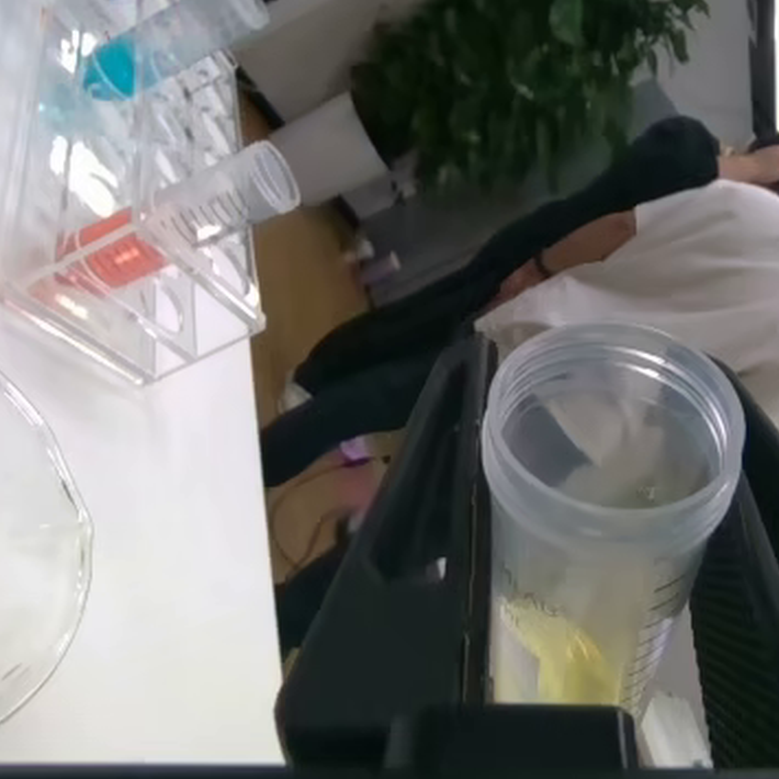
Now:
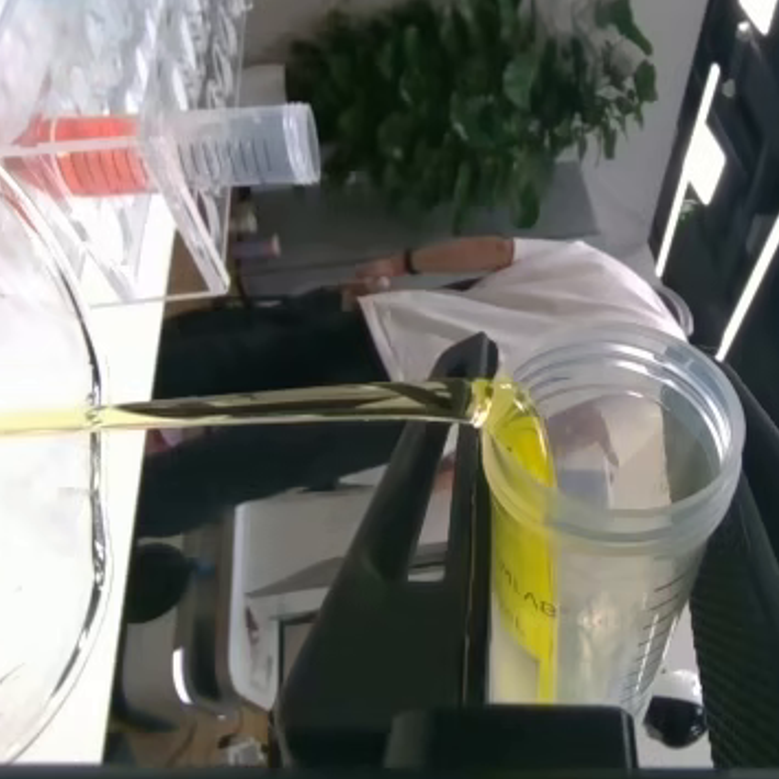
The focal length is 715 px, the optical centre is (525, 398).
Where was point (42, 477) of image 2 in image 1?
[164, 523]
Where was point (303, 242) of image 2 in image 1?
[418, 251]
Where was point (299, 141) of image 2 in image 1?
[269, 179]
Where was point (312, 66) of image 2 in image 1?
[373, 83]
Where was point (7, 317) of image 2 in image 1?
[97, 403]
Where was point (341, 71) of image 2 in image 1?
[398, 77]
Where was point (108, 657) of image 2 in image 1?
[267, 657]
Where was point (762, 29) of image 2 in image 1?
out of view
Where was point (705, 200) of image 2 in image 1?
out of view
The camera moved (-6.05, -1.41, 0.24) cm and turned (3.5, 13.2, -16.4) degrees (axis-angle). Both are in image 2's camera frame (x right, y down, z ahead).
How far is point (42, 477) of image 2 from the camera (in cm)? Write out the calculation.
In image 1: (164, 523)
Lens distortion: small
Without the rotation = (164, 523) rotated by (-3.5, -13.2, 16.4) degrees = (-111, 440)
Shift in x = -111 - 42 = -153 px
Pixels from centre = -111 - 525 = -636 px
Depth = (focal length * move right - pixels from centre * move ahead) / shift = (715 * (-6.05) - (-636) * 0.24) / (-153) = (-4325.75 - (-152.64)) / (-153) = -4173.11 / (-153) = 27.3 cm
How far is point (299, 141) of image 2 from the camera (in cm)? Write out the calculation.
In image 1: (269, 179)
Lens distortion: small
Without the rotation = (269, 179) rotated by (-3.5, -13.2, 16.4) degrees = (150, 112)
Shift in x = 150 - 299 = -149 px
Pixels from centre = 150 - 525 = -375 px
Depth = (focal length * move right - pixels from centre * move ahead) / shift = (715 * (-6.05) - (-375) * 0.24) / (-149) = (-4325.75 - (-90)) / (-149) = -4235.75 / (-149) = 28.4 cm
